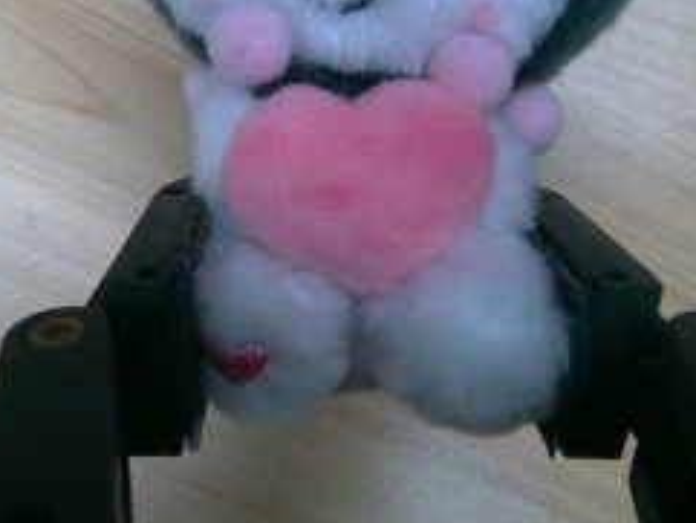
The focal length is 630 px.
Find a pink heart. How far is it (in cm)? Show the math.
Position in the image: (356, 180)
Endpoints: (256, 115), (466, 224)
Apparent size = √((466 - 256)² + (224 - 115)²) = 237 px
Real size ≈ 2.5 cm
Distance = focal length · real size / apparent size = 630 · 2.5 / 237 = 6.6 cm
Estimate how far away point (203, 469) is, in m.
0.137
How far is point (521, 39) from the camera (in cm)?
6.4
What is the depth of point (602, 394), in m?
0.075
